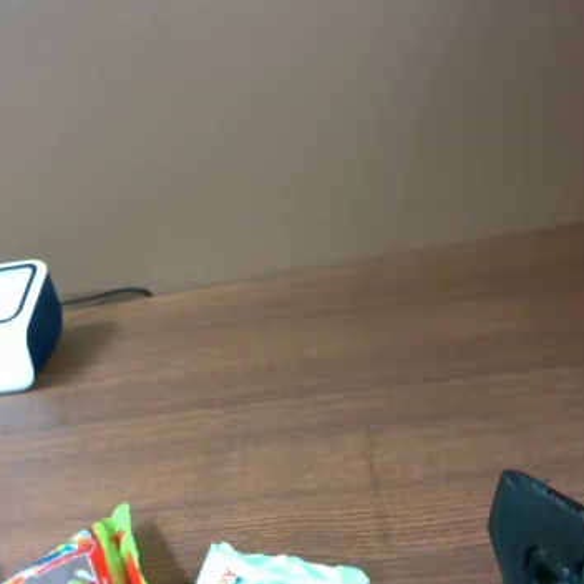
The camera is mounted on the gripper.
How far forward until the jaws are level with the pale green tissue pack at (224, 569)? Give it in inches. 4.3in
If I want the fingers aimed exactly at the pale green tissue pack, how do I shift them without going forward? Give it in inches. left 0.2in; down 6.1in
